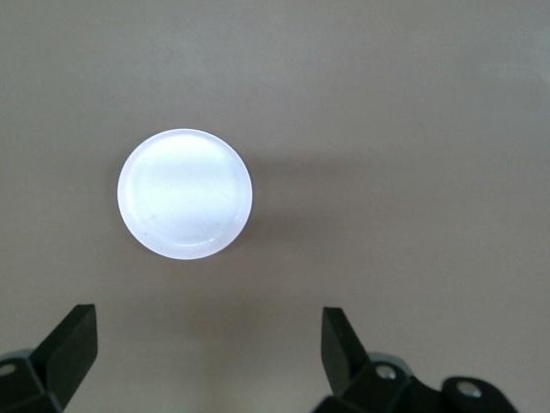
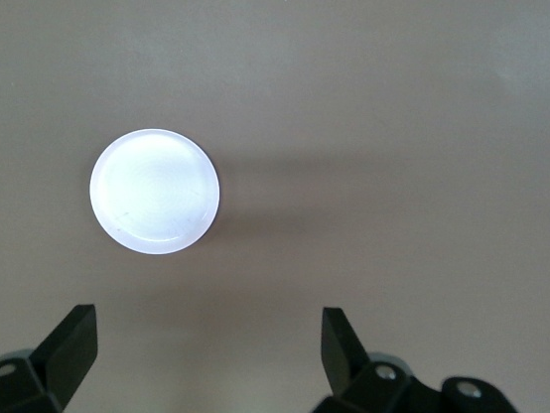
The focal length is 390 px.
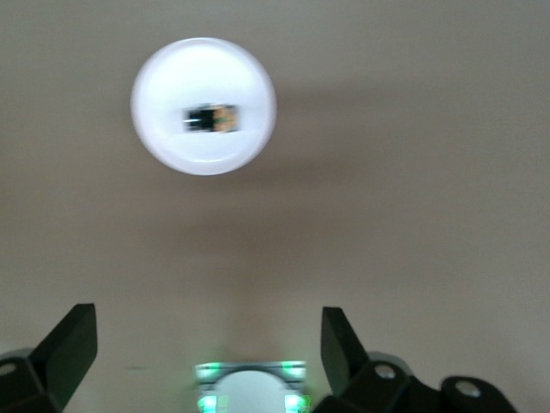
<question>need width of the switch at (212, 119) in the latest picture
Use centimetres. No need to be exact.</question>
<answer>~3 cm.</answer>
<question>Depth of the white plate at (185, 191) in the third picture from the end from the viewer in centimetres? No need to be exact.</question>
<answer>~54 cm.</answer>
